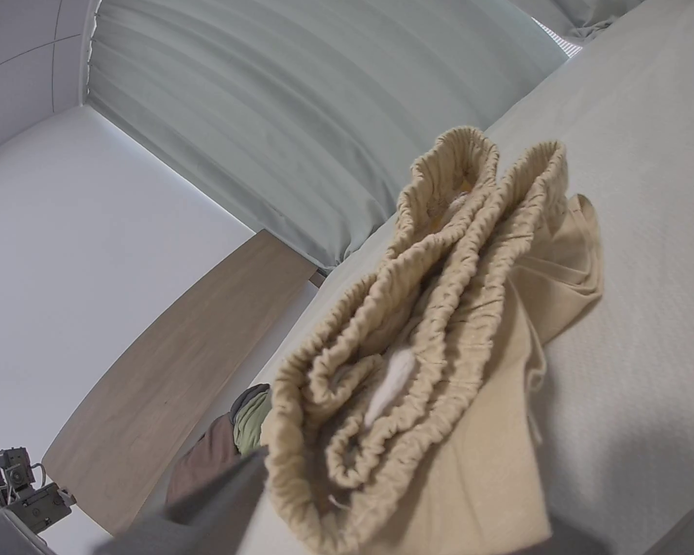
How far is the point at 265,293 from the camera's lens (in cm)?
118.5

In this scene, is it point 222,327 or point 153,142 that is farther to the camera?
point 153,142

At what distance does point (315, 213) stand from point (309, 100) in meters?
0.516

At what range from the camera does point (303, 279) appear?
133.2 cm

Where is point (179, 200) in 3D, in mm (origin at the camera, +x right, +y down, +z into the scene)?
(-961, -469, 1288)

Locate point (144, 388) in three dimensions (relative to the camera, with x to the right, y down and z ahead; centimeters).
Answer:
(-73.9, 37.4, 69.7)

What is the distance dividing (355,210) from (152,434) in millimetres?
1213

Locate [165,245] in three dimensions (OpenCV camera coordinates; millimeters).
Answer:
(-904, -184, 1106)

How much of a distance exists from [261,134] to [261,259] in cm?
61.1

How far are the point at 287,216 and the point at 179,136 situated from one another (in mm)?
816

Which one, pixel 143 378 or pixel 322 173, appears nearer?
pixel 143 378

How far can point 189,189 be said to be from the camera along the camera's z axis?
4.498 feet

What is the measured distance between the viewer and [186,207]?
1.291 m

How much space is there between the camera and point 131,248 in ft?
3.284

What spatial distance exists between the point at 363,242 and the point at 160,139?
1.387 meters

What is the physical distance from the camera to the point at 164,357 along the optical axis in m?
0.801

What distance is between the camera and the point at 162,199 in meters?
1.232

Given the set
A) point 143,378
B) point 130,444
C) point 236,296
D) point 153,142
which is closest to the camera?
point 130,444

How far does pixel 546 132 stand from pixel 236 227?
4.755 ft

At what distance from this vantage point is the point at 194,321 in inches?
36.92

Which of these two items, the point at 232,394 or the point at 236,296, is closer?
the point at 232,394

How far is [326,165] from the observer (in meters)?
1.071

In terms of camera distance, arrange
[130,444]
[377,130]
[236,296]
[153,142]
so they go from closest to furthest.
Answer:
[130,444]
[377,130]
[236,296]
[153,142]
